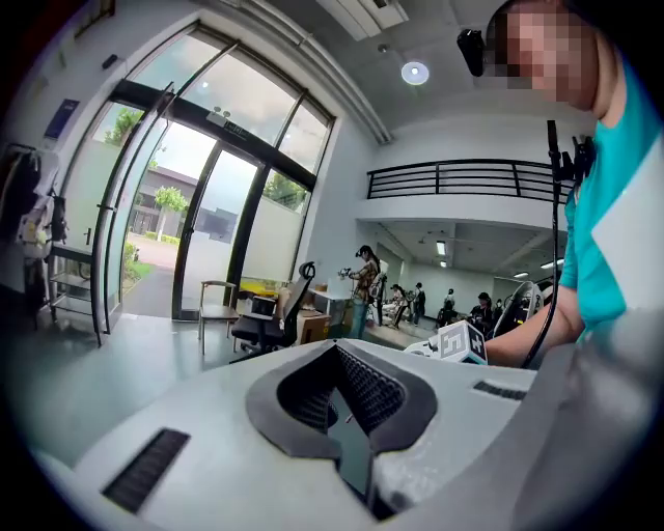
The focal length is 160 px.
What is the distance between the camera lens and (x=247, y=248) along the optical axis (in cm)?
215.5

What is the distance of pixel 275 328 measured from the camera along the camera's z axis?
54.12 inches

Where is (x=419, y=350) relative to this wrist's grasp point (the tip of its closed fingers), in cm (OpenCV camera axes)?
(18.1, 13.9, 18.0)

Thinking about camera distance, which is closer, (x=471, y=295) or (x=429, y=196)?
(x=429, y=196)

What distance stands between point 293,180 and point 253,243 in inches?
50.27

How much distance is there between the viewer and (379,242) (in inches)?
176.85

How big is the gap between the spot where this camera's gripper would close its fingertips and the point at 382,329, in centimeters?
444.8

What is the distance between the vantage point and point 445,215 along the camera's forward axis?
7.416 feet

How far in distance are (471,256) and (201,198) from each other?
262.00 inches

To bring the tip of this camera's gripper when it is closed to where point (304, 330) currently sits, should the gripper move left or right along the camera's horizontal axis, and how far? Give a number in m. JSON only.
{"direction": "left", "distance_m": 0.357}

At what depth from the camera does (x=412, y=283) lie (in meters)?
5.776

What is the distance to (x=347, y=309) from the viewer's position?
3107mm

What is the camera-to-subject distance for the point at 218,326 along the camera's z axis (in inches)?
71.14

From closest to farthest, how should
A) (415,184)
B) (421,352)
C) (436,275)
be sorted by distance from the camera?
(421,352) < (415,184) < (436,275)

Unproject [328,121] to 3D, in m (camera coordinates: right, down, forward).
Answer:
(-0.105, -3.168, 2.829)

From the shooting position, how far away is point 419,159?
9.000 feet

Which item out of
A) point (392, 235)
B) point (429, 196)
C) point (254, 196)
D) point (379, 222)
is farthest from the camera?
point (392, 235)

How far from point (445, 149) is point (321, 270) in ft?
11.734

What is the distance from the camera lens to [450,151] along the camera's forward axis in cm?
232.3

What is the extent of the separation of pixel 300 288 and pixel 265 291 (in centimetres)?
97.3

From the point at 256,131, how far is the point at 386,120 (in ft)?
10.666

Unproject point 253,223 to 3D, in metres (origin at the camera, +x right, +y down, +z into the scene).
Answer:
(-1.188, -0.578, 2.164)

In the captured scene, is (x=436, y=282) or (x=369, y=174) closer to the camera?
(x=369, y=174)

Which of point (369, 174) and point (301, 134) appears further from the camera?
point (369, 174)

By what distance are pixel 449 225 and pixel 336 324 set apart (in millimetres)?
3199

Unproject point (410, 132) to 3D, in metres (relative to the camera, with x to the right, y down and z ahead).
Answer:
(1.888, -3.181, 2.939)

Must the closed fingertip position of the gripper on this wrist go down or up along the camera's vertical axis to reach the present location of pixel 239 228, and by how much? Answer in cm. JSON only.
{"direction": "up", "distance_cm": 52.6}
